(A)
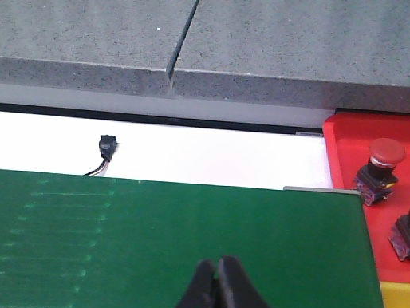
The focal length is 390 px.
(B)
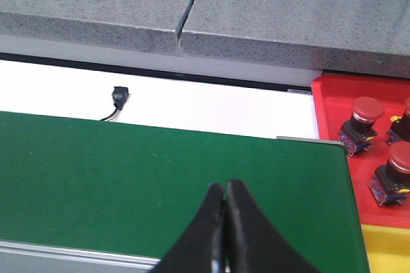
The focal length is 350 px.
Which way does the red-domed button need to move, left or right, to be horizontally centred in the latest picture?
Left

